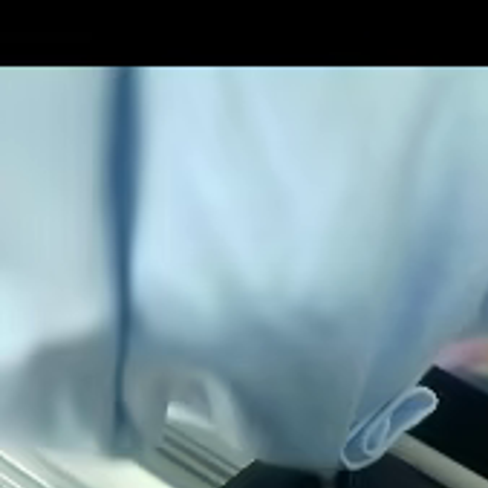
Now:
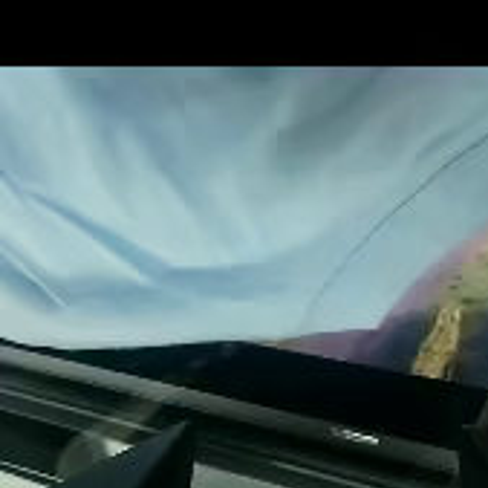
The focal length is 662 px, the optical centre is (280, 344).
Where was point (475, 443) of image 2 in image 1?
on the gripper
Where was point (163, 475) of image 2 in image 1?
on the gripper
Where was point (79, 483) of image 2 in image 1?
on the gripper
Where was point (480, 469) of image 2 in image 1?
on the gripper
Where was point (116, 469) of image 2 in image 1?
on the gripper
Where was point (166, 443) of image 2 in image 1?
on the gripper
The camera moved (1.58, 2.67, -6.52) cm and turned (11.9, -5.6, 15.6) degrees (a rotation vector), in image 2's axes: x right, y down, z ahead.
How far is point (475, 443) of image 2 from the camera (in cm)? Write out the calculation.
Same point in image 1: it moves with the camera, so can't triangulate
Estimated depth ≈ 15.3 cm
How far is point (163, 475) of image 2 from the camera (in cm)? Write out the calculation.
Same point in image 1: it moves with the camera, so can't triangulate
Estimated depth ≈ 13.9 cm
